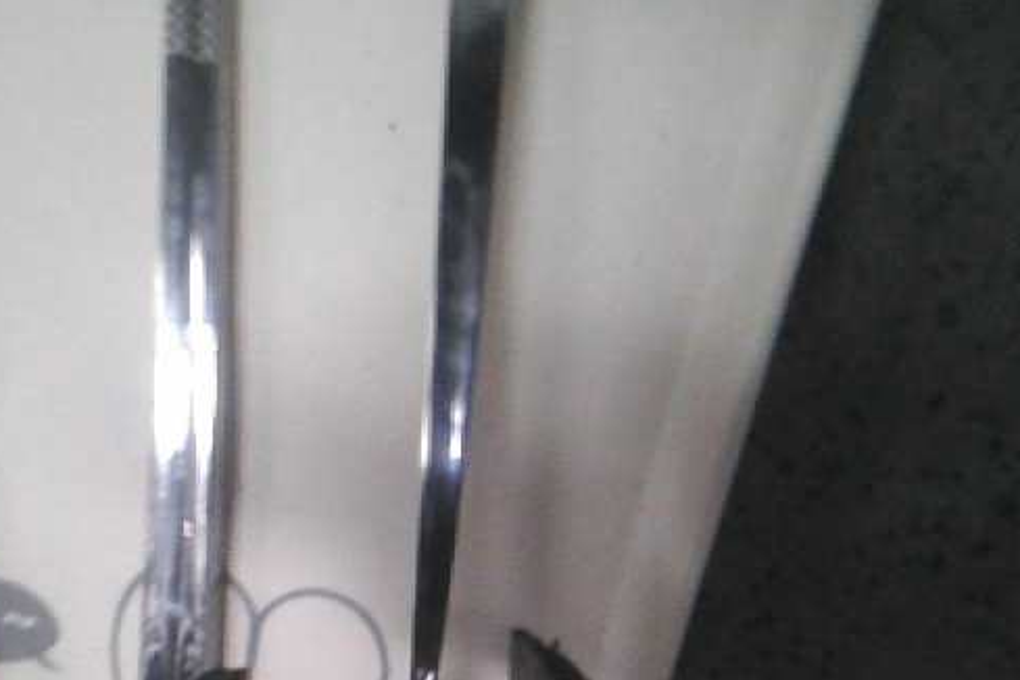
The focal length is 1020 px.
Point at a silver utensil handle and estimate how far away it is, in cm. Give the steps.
Pixel: (192, 338)
Opposite edges: (155, 359), (228, 362)
Span in pixels = √((228 − 155)² + (362 − 359)²) = 73 px
True span ≈ 1.2 cm
Distance from the camera = focal length × true span ÷ span in pixels = 1020 × 1.2 ÷ 73 = 16.8 cm
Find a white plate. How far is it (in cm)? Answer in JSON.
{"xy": [674, 109], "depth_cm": 13.3}
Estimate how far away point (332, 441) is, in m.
0.158
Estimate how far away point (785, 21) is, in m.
0.126
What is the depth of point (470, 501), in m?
0.156
